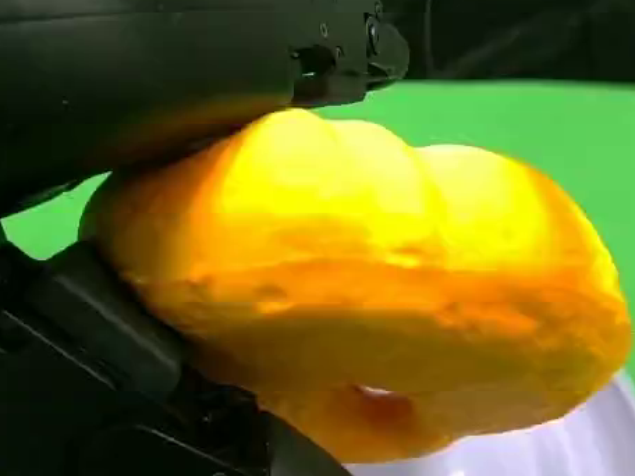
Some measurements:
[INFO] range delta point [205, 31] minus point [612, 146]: -11.7 inches
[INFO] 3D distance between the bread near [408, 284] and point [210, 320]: 1.1 inches
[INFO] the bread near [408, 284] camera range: 3.1 inches
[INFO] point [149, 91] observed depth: 2.6 inches
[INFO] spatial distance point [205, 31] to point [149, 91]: 0.5 inches
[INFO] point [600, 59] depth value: 32.8 inches
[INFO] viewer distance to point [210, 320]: 3.1 inches
